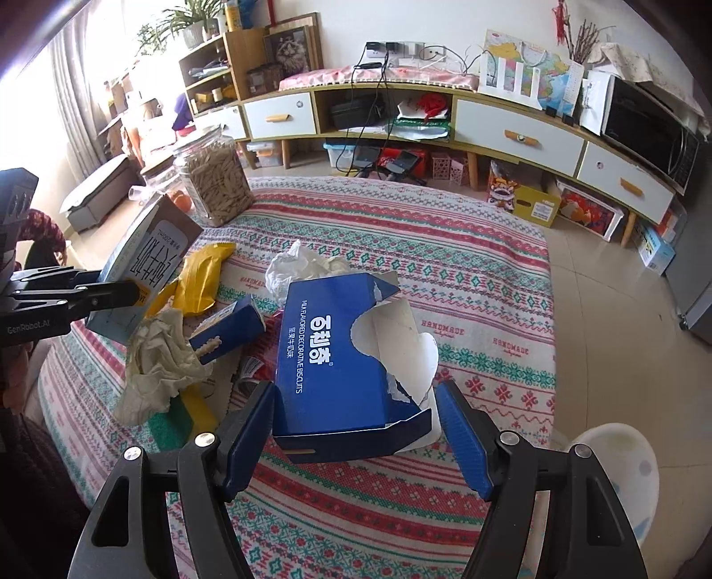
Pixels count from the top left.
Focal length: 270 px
Question: Quick one: the spot at (176, 260) nearer the lens than the spot at (212, 472)? Yes or no?
Answer: No.

Question: Which is the closer of the two, the spot at (380, 139) or the spot at (499, 132)?
Answer: The spot at (499, 132).

Question: In terms of distance to the camera, which is greater: the spot at (300, 334) or the spot at (327, 169)?
Answer: The spot at (327, 169).

Question: What's the depth of the spot at (460, 132) in this frame?
Answer: 29.9 in.

Question: Any idea how far the spot at (380, 139) is from the spot at (300, 334)?
Answer: 42.2 in.

